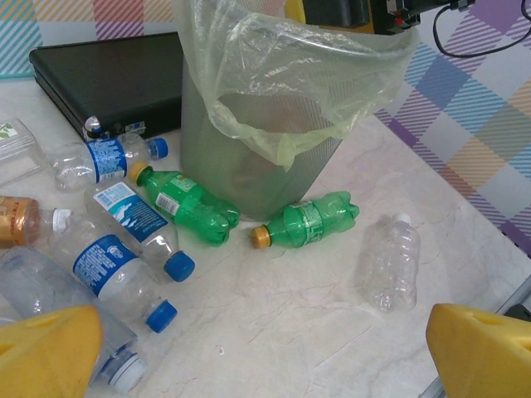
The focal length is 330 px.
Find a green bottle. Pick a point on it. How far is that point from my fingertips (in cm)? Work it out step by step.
Where the fingertips would meet: at (263, 323), depth ~ 9.3 cm
Green bottle: at (303, 223), depth ~ 44.0 cm
Ahead = object depth - fingertip depth = 44.0 - 9.3 = 34.7 cm
Right of the fingertips ~ 5.6 cm
Down from the fingertips ~ -0.4 cm
Straight-line distance = sqrt(ahead**2 + right**2 + down**2) = sqrt(34.7**2 + 5.6**2 + (-0.4)**2) = 35.2 cm
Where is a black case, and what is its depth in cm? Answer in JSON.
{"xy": [124, 82], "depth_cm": 50.6}
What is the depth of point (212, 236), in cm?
41.3
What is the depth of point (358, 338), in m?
0.41
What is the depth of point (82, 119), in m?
0.45
